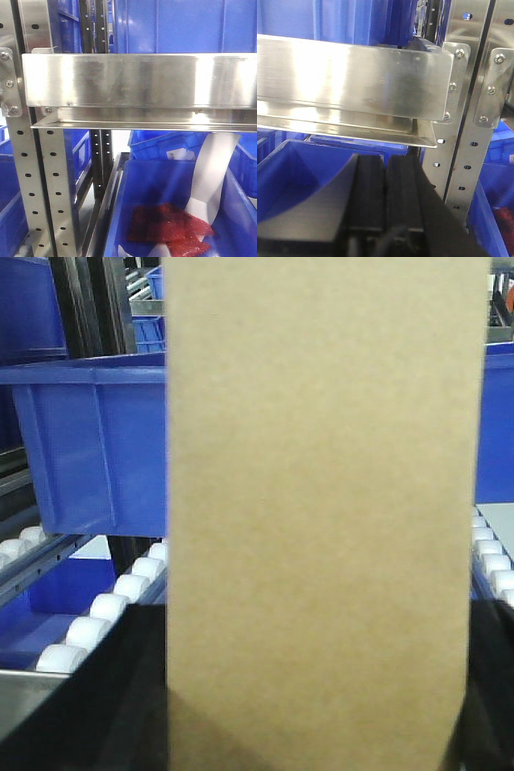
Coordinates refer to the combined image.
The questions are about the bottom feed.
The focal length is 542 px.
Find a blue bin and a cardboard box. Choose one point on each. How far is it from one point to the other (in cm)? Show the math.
Blue bin: pixel (88, 442), depth ≈ 53.7 cm
Cardboard box: pixel (315, 463), depth ≈ 8.0 cm
Gap across the image ≈ 22.0 cm
Depth gap = 53.7 - 8.0 = 45.7 cm
Straight-line distance = √(gap across the image² + depth gap²) = √(22.0² + 45.7²) = 50.7 cm
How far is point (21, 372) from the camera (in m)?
0.510
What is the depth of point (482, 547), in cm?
52.4
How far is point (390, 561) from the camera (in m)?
0.082
